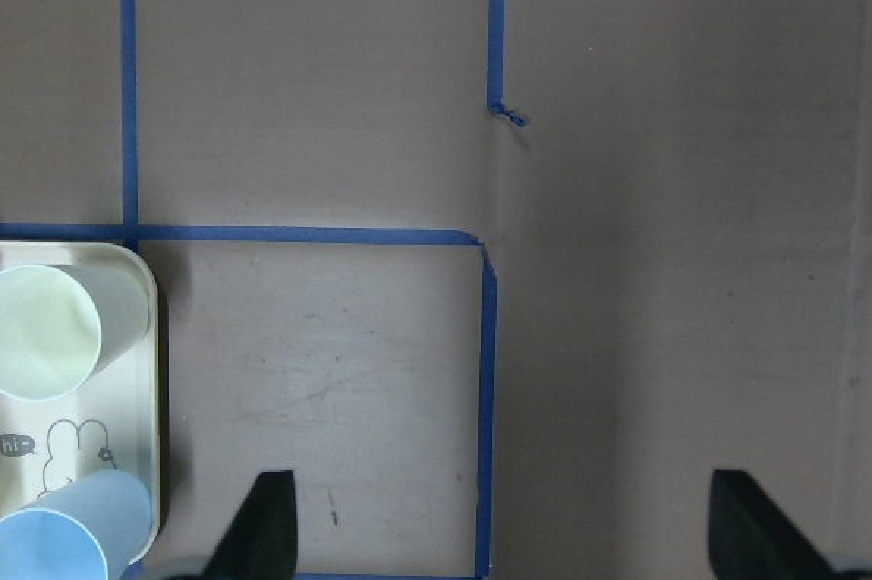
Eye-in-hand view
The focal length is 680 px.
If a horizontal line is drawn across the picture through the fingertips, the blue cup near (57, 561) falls below it.
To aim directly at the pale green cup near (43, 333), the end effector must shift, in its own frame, down.
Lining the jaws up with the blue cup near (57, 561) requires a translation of 27.0 centimetres left and 17.9 centimetres down.
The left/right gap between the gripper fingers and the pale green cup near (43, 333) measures 29.0 centimetres left.
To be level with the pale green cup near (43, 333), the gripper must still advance 28.7 centimetres.
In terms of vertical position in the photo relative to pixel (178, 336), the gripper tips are further down.
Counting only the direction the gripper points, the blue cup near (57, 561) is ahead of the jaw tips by 25.3 centimetres.
